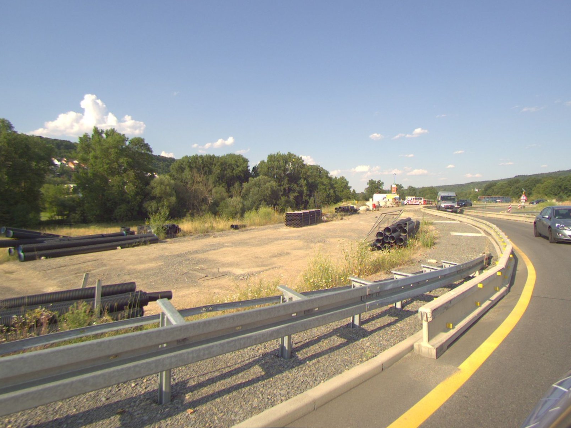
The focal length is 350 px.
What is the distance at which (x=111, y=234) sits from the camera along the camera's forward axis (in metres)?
17.8

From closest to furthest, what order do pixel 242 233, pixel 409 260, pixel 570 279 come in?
pixel 570 279
pixel 409 260
pixel 242 233

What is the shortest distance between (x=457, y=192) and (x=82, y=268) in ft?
138

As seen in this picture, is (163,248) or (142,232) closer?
(163,248)

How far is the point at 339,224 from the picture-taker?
27.9 meters

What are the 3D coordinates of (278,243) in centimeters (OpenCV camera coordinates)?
(-34, 144, 1778)

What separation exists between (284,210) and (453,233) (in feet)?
54.5

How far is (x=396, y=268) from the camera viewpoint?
9.33m

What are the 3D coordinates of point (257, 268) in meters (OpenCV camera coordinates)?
(-1.01, 1.83, 12.43)

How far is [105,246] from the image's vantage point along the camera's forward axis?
16.8m

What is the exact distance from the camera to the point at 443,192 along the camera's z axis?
1733 inches

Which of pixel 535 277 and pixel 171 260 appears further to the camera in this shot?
pixel 171 260

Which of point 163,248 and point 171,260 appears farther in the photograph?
point 163,248

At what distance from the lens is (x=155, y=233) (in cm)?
2008

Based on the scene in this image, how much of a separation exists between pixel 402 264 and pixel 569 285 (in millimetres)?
3722

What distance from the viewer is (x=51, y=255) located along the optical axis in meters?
15.0

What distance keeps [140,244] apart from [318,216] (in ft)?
53.8

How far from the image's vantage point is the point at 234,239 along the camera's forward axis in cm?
1988

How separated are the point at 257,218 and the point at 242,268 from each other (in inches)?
622

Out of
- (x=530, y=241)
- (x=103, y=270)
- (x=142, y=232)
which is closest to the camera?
(x=103, y=270)

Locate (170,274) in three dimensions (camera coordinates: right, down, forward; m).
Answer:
(-3.71, 1.89, 11.39)

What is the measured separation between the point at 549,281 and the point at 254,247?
37.8ft

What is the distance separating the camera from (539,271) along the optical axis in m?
8.67
